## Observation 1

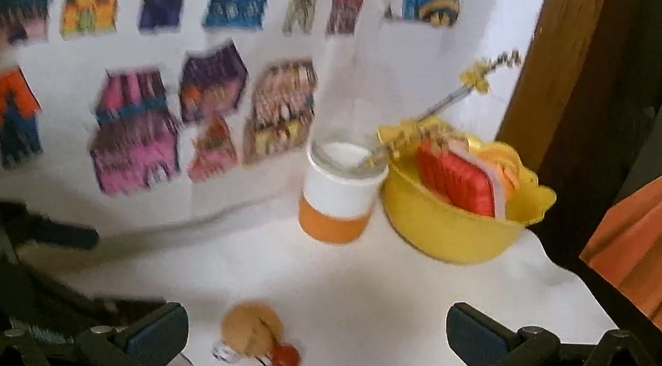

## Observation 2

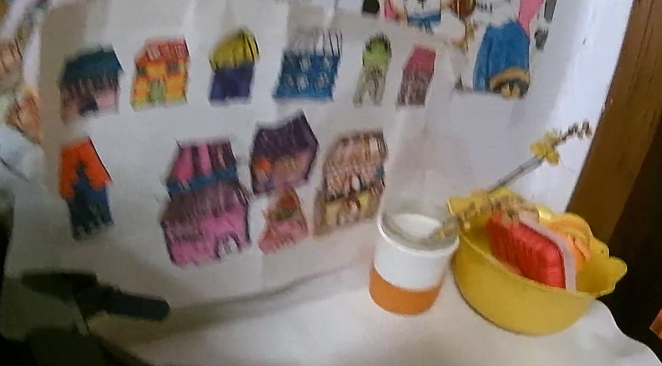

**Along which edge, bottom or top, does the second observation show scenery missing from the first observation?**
top

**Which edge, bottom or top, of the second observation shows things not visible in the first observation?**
top

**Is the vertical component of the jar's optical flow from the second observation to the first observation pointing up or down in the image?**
up

